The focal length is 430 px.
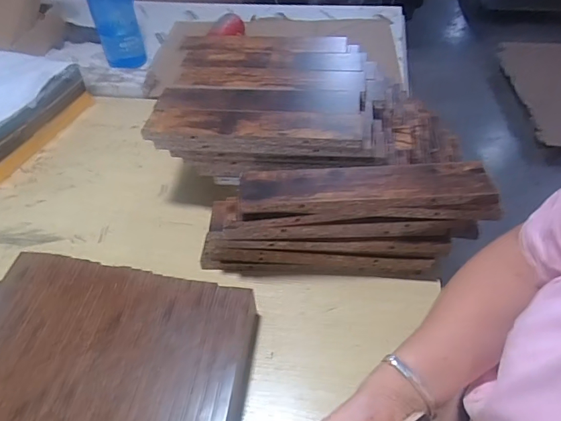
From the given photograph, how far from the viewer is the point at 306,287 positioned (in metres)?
0.631

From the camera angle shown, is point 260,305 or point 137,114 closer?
point 260,305

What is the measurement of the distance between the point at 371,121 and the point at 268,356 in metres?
0.367

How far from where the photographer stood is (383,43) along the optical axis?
131.1 cm

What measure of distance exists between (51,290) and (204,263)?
20.3 centimetres

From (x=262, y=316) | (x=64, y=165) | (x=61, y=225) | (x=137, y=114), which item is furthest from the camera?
(x=137, y=114)

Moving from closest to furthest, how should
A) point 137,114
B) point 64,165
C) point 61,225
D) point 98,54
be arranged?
point 61,225 < point 64,165 < point 137,114 < point 98,54

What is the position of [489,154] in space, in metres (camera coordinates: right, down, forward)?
(1.119, -0.299, 2.328)

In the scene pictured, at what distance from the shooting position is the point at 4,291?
559 mm

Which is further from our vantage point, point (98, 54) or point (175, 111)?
point (98, 54)

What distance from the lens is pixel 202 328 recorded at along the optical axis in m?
0.525

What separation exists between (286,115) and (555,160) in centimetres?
208.7

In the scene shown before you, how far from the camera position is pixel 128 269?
0.590 m

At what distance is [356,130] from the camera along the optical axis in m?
0.609

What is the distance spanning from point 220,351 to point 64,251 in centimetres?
36.8

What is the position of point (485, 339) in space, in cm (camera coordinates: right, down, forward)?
(17.3, 10.9, 36.7)

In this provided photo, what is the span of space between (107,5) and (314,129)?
76.2 centimetres

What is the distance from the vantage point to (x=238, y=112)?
25.66 inches

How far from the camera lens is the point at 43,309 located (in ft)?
1.774

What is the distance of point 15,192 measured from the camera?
82.0 centimetres

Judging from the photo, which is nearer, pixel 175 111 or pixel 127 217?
pixel 175 111

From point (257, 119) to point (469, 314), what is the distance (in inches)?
15.45

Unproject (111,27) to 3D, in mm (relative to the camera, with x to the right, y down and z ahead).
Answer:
(-432, -469, 1113)
